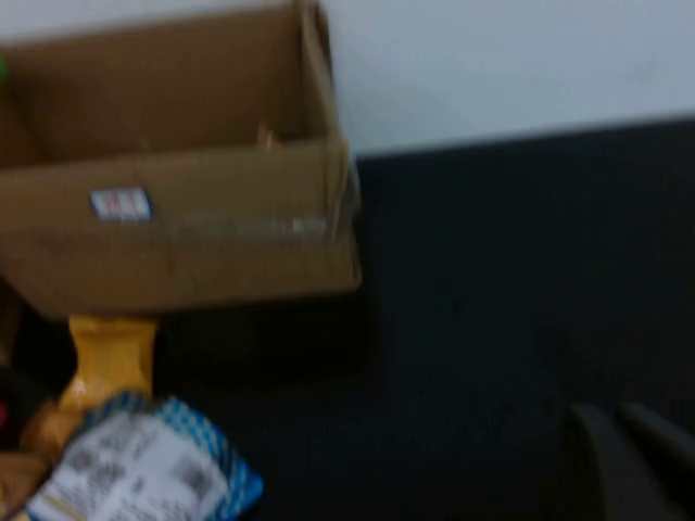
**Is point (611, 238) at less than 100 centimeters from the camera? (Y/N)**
Y

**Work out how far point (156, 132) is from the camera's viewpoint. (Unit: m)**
It's roughly 0.644 meters from the lens.

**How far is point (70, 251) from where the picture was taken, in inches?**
The camera is 20.2 inches from point (70, 251).

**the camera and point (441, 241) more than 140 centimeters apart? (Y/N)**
N

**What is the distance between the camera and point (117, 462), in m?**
Point (117, 462) sits about 0.441 meters away.

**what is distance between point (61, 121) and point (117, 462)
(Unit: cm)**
Straight line: 34.3 centimeters.

